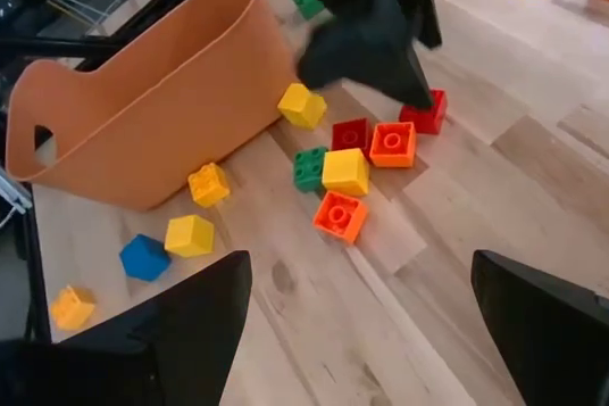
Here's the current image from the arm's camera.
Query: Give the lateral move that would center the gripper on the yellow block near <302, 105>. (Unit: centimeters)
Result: Left 3.7 centimeters.
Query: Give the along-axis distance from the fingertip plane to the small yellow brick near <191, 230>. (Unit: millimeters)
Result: 205 millimeters.
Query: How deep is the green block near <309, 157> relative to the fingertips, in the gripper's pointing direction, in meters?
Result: 0.224 meters.
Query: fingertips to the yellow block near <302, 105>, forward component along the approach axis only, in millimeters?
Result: 255 millimeters.
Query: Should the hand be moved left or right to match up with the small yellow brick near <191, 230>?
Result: Left.
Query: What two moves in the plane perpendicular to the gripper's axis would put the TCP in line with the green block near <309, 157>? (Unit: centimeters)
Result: Left 3.0 centimeters, then down 2.3 centimeters.
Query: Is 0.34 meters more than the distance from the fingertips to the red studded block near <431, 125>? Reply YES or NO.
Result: YES.
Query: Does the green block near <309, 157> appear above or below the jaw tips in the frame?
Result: Above.
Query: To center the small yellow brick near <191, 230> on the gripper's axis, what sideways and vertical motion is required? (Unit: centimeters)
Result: Left 13.7 centimeters, then down 8.5 centimeters.
